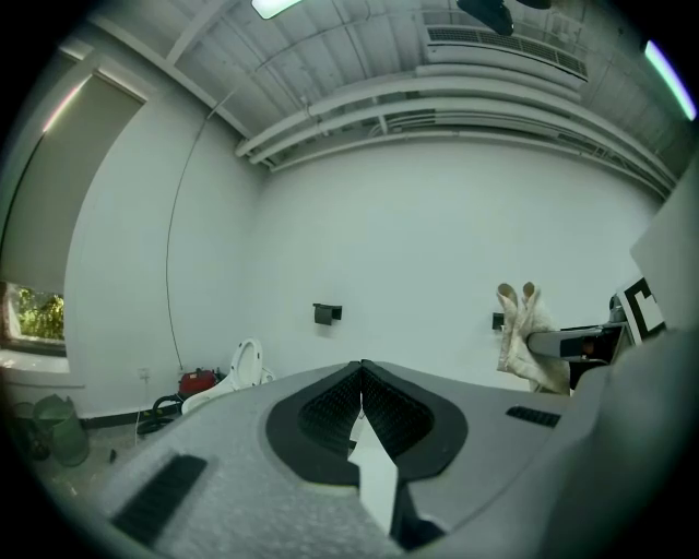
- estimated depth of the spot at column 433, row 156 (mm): 1056
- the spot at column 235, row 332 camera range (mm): 1419
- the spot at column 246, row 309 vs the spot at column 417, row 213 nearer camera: spot at column 417, row 213
